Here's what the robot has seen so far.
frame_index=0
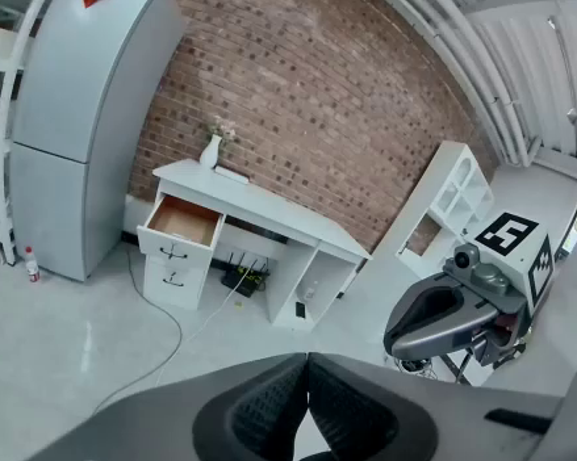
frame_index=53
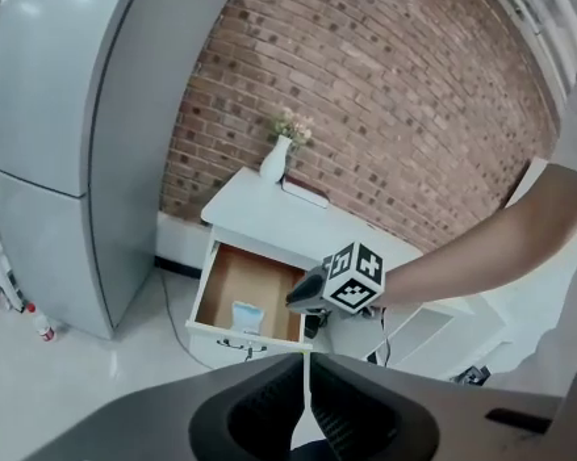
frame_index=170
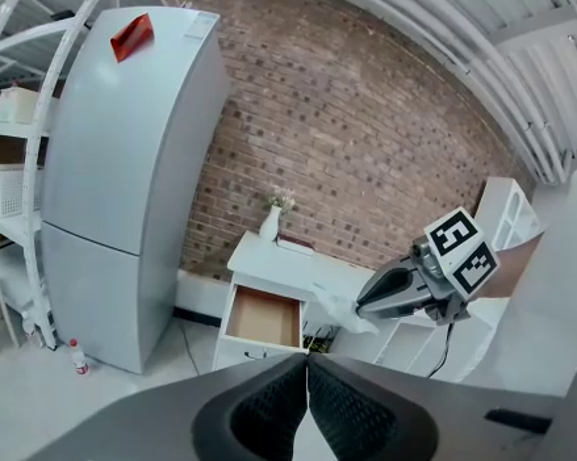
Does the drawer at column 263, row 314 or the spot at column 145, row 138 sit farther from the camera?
drawer at column 263, row 314
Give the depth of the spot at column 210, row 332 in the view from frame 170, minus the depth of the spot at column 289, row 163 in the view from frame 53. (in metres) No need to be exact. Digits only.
0.3
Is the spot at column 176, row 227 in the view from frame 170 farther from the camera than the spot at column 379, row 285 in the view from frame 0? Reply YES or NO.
NO.
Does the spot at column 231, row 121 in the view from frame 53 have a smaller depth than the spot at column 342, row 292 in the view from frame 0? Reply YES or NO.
YES.
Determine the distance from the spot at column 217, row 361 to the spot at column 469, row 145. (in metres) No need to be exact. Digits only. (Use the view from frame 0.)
3.6
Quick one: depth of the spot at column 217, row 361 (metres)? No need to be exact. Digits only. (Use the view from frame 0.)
1.0
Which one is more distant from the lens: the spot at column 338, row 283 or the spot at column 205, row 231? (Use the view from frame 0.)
spot at column 338, row 283
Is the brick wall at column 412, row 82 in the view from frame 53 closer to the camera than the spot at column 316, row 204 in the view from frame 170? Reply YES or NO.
YES.
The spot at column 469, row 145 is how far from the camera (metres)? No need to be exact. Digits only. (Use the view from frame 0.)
2.0
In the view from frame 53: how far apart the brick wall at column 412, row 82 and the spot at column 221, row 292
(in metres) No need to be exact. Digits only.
1.5
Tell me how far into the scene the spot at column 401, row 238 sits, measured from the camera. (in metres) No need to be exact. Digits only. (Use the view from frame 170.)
1.7
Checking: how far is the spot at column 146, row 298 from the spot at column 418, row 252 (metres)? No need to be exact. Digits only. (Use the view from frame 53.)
2.0
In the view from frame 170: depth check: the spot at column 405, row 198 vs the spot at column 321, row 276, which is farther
spot at column 405, row 198
